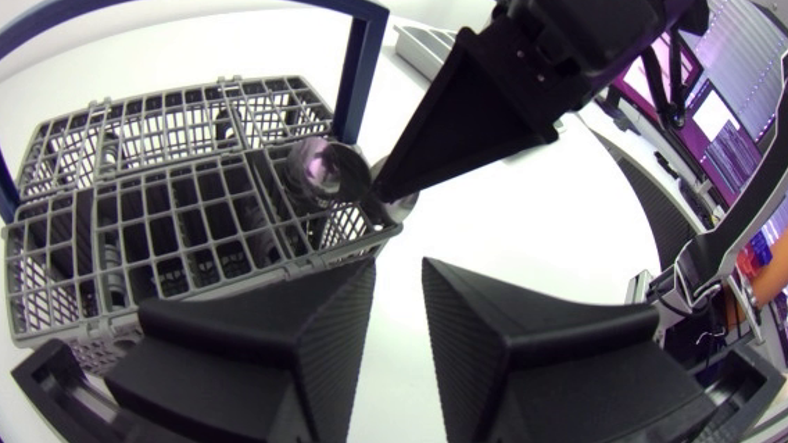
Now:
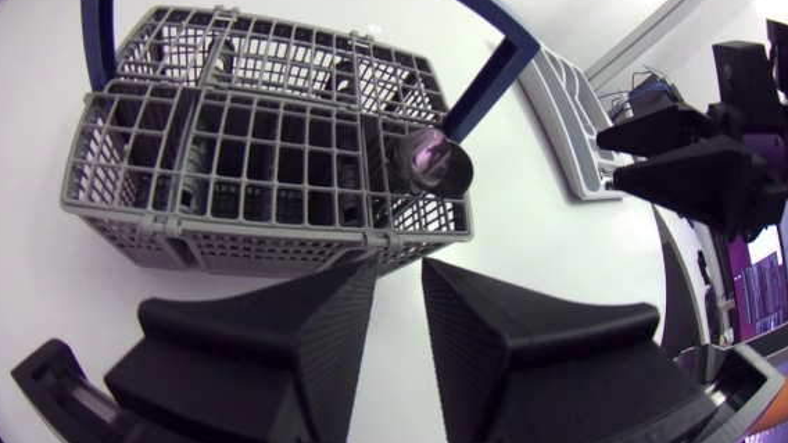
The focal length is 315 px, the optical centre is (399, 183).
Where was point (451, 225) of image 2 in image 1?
[378, 226]
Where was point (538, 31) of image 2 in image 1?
[419, 16]
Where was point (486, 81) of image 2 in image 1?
[353, 67]
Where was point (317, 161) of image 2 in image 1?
[217, 214]
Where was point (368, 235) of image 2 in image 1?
[289, 267]
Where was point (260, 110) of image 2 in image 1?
[149, 186]
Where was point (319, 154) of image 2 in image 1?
[217, 206]
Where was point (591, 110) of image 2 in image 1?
hidden
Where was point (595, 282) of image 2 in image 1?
[566, 222]
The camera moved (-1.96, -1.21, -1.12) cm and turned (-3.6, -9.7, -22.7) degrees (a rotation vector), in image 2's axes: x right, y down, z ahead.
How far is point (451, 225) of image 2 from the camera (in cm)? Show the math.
Match in image 1: (378, 226)
Lens distortion: small
With the camera's turn undone = (378, 226) rotated by (3.6, 9.7, 22.7) degrees = (419, 205)
Parallax in x = 419 - 451 = -32 px
Pixels from centre = 419 - 399 = 20 px
Depth = (focal length × move right - pixels from centre × move ahead) / parallax = (315 × (-1.96) - 20 × (-1.12)) / (-32) = (-617.4 - (-22.4)) / (-32) = -595 / (-32) = 18.6 cm
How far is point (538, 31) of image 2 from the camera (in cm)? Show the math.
Match in image 1: (419, 16)
Lens distortion: too large to triangulate
Depth by eye ≈ 91.2 cm
